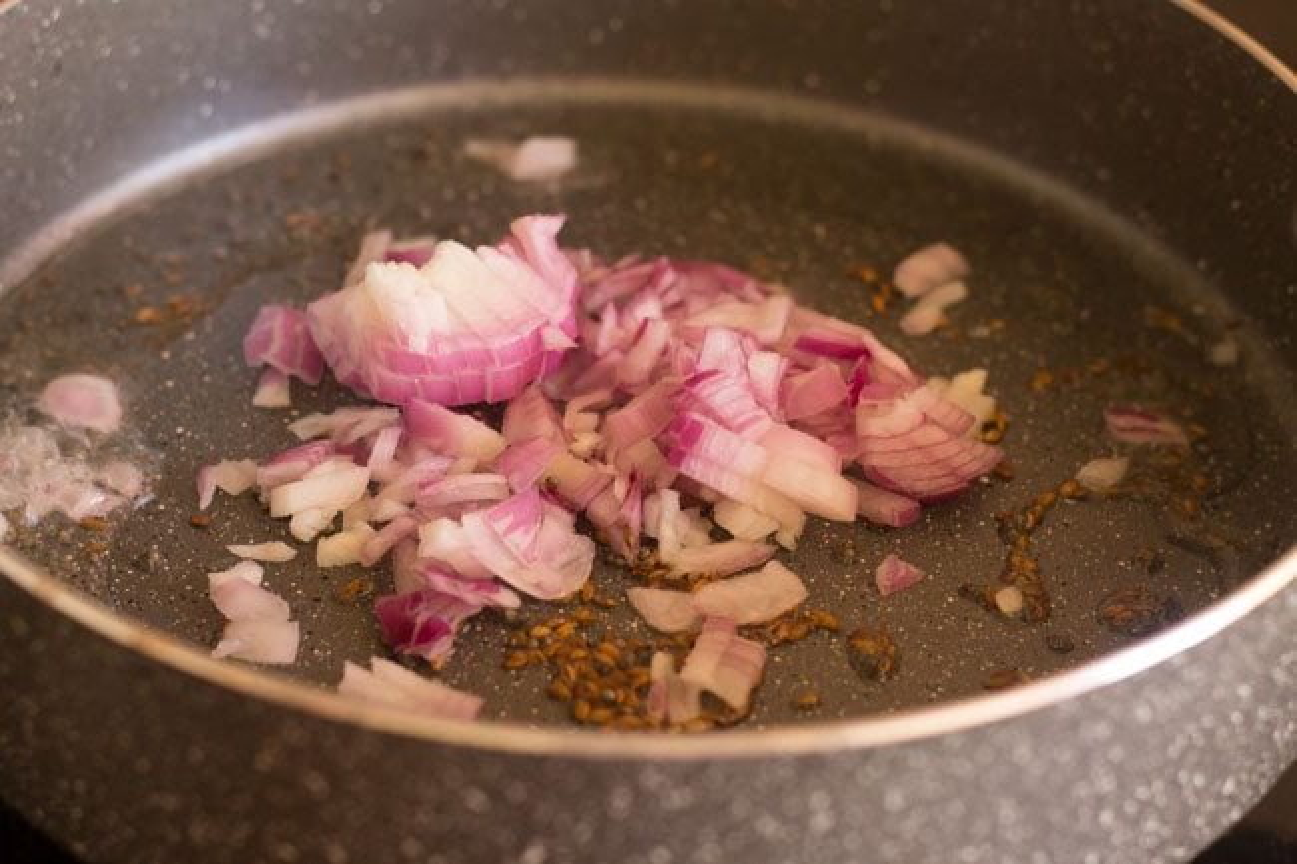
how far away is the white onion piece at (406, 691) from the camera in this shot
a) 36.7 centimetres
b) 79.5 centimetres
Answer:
a
